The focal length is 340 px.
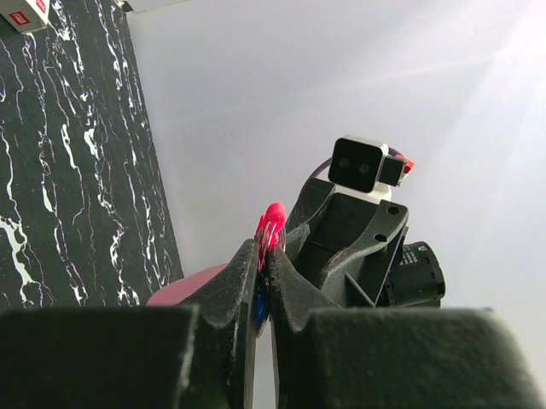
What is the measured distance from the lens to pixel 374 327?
32 mm

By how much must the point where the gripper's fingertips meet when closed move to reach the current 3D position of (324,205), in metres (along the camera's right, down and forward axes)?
(0.046, -0.020, 0.106)

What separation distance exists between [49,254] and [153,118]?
1.442ft

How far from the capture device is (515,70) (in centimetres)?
66.5

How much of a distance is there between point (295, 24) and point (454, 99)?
364 millimetres

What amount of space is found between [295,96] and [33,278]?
0.575 meters

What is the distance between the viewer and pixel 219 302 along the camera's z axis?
3.14 inches

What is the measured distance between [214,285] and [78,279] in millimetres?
323

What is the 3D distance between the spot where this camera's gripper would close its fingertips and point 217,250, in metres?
0.586

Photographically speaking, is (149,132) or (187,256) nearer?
(149,132)

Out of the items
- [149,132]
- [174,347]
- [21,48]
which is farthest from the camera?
[149,132]

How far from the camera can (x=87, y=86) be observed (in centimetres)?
45.3

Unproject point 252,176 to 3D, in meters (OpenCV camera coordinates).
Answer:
(-0.029, -0.064, 0.714)

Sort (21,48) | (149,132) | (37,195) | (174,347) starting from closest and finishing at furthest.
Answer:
(174,347)
(37,195)
(21,48)
(149,132)

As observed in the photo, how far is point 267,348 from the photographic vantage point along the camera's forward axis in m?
0.751

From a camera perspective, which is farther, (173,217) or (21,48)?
(173,217)

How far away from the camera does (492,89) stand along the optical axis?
669 mm

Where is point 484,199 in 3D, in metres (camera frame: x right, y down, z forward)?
(0.446, -0.014, 0.680)

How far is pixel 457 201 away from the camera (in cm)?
68.5

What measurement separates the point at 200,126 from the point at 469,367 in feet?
2.383

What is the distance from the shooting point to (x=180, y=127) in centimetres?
71.4

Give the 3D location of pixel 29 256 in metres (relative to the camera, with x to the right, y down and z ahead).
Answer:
(-0.210, 0.044, 0.292)

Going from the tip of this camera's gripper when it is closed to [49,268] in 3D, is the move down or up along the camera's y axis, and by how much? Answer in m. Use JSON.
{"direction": "down", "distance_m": 0.040}

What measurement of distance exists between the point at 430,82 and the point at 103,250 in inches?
26.66

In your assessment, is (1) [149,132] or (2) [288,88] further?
(2) [288,88]

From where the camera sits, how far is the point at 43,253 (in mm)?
310

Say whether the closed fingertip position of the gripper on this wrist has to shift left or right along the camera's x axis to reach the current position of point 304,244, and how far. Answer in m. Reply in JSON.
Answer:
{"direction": "right", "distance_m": 0.028}
